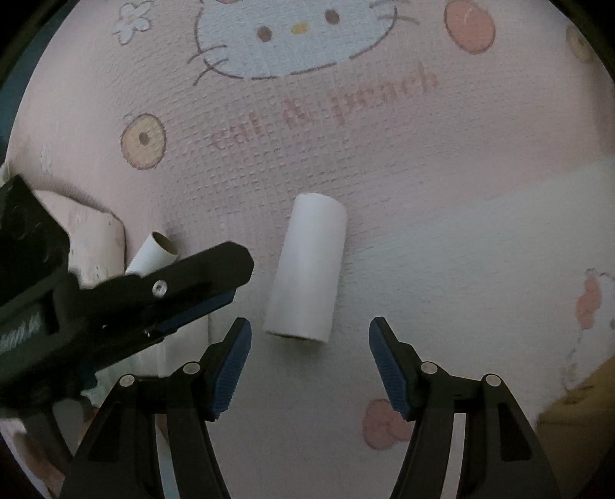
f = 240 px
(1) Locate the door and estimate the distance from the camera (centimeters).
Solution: Not in this picture.
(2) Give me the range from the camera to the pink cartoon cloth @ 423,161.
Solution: Approx. 19.3 cm.
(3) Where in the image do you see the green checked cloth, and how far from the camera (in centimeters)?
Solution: Not in the image.
